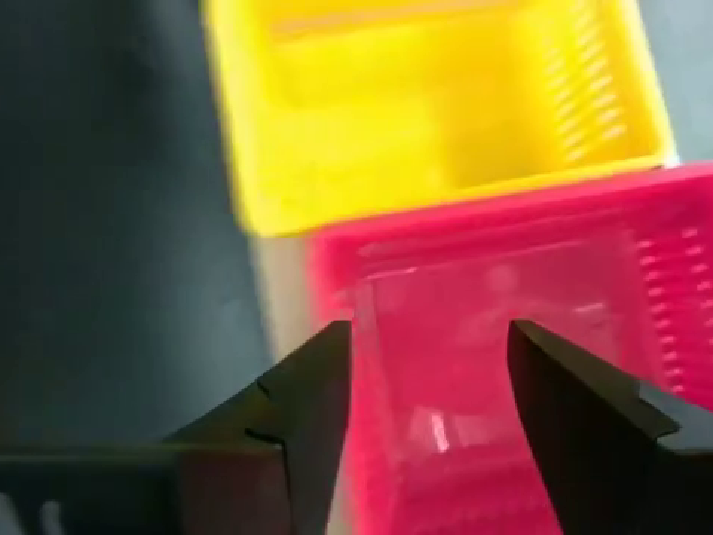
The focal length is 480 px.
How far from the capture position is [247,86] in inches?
7.00

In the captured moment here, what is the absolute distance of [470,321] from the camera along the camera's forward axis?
22.2 cm

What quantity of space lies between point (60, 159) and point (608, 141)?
28.0 centimetres

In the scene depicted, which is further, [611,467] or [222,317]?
[222,317]

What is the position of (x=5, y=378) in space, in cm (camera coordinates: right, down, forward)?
(-17.9, 5.7, 26.4)

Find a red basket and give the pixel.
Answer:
(667, 297)

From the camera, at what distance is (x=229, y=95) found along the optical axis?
17.4 centimetres

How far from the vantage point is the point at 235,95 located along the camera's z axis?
0.174 metres

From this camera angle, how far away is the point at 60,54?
0.286 m

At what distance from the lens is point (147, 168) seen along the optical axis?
278mm

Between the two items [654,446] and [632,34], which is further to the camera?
[632,34]

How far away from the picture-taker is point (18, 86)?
284mm

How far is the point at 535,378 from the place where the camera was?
90 millimetres

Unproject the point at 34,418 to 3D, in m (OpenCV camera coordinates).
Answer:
(-0.163, 0.077, 0.261)

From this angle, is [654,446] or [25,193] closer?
[654,446]

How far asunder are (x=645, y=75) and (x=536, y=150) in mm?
63

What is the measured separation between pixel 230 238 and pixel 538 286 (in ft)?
0.535

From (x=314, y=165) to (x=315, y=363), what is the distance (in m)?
0.168
